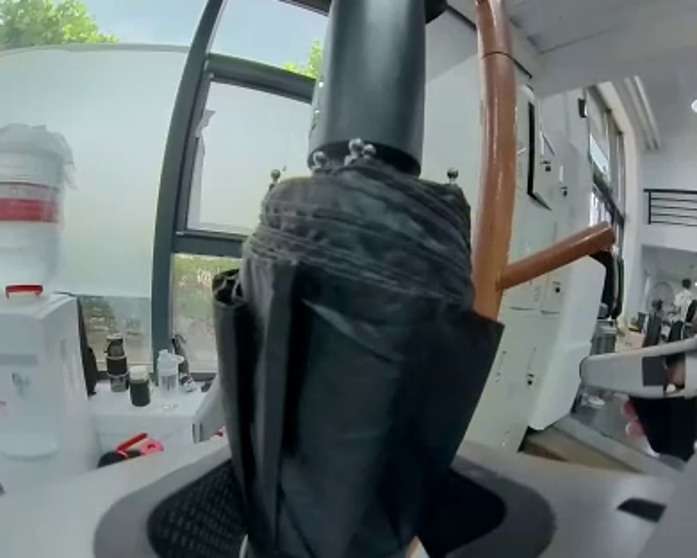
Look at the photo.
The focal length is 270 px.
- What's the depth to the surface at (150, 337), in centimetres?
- Roughly 102.8 centimetres from the viewpoint.
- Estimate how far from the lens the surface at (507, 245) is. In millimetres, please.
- Somewhere near 204 millimetres.
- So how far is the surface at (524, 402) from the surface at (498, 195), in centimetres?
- ~141.2 centimetres
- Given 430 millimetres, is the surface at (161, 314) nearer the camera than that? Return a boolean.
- False
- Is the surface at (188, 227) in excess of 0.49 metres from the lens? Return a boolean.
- True
